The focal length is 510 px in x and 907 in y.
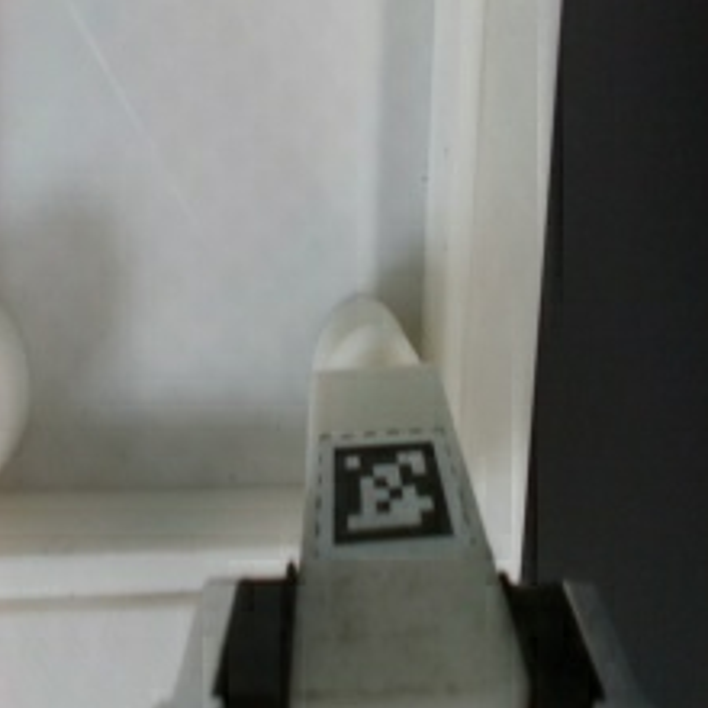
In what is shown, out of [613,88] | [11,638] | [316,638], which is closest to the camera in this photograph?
[316,638]

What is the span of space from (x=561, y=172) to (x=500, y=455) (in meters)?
0.060

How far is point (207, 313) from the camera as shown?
6.08 inches

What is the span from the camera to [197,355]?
15.6 cm

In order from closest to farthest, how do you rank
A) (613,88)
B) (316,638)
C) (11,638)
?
(316,638) → (11,638) → (613,88)

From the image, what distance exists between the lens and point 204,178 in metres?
0.150

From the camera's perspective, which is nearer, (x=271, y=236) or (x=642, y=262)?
(x=271, y=236)

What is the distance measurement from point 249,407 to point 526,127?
0.306 feet

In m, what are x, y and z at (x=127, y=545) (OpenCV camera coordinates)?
(-0.060, 0.028, 0.136)

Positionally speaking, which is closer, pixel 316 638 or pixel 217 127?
pixel 316 638

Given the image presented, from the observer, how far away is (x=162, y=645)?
0.139 m

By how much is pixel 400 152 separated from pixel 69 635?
0.119 meters

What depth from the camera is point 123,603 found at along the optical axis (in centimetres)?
13.6

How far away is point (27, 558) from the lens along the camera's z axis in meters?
0.131

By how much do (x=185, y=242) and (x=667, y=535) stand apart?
18.3 centimetres

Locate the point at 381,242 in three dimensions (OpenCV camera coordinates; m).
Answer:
(0.009, -0.020, 0.159)

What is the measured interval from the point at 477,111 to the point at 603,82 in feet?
0.197

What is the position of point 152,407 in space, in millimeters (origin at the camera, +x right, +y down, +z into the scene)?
(-61, 9, 156)

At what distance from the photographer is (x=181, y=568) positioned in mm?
137

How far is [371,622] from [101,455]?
11.9 cm

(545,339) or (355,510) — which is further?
(545,339)

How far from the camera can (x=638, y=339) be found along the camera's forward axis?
0.587 ft

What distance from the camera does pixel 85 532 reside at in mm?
140
